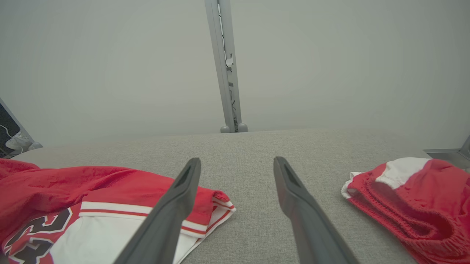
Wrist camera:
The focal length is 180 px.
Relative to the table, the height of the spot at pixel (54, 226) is 4 cm.
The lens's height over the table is 20 cm.
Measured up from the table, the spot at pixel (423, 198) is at 3 cm.
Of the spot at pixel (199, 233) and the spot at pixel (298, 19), the spot at pixel (298, 19) is higher.
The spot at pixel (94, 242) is 3 cm above the table.
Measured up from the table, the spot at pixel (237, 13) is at 26 cm.
